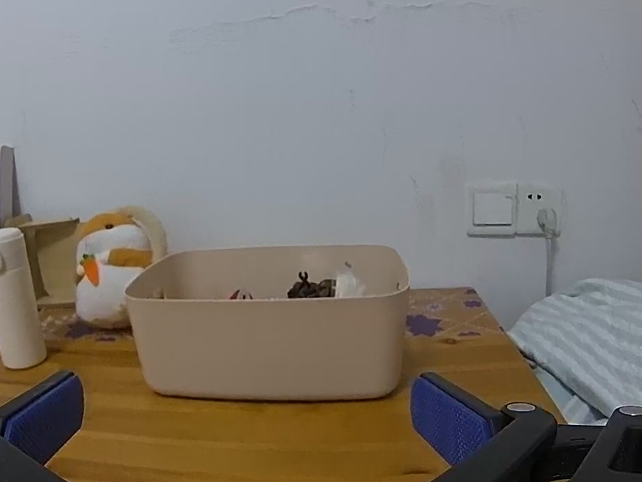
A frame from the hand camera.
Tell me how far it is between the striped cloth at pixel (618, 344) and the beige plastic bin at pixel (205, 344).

48.7 cm

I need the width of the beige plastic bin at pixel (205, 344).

27.1 cm

